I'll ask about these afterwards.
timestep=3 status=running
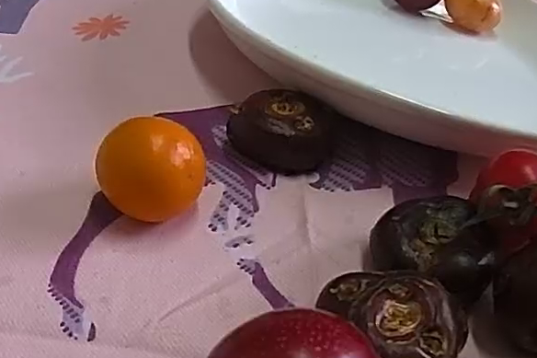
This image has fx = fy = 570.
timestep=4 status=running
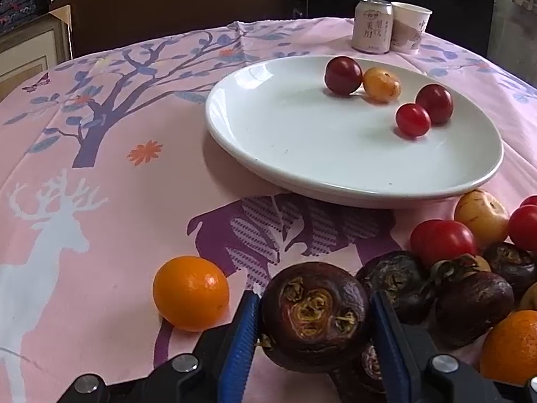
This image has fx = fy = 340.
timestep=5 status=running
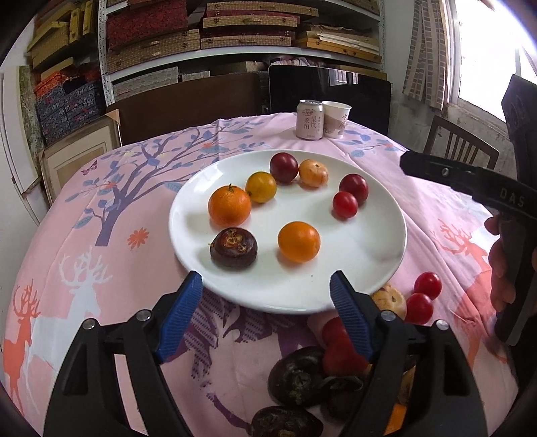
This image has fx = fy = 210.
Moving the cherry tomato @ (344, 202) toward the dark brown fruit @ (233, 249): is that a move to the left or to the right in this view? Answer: left
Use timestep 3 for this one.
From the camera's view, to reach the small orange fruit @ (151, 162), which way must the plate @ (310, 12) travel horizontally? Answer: left
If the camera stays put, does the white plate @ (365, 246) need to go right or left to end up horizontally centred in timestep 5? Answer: left
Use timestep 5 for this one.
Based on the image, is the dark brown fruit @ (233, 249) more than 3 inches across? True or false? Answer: false
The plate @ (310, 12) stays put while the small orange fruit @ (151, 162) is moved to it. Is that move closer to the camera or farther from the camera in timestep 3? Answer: farther
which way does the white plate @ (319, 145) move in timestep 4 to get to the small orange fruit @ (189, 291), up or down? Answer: down
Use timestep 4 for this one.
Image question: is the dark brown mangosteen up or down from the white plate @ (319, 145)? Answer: down
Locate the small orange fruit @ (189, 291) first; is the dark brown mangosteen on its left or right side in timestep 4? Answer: right
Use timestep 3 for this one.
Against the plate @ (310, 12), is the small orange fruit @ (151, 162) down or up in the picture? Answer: down
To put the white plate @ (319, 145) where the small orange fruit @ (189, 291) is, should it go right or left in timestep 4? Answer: left
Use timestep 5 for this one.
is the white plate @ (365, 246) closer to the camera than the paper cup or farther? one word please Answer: closer
